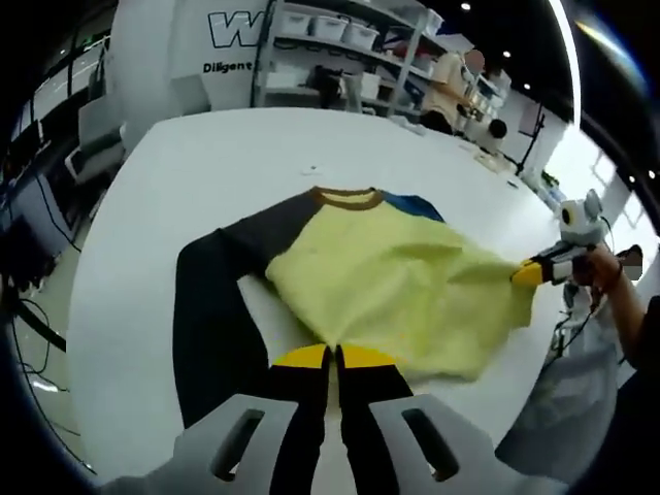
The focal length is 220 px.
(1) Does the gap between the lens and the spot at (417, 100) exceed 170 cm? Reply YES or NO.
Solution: YES
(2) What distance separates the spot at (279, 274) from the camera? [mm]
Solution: 230 mm
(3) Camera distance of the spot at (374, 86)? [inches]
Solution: 75.2 in
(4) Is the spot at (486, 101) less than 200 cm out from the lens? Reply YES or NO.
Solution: NO
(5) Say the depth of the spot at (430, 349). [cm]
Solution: 19.2 cm
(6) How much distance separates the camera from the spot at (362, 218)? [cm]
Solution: 34.5 cm
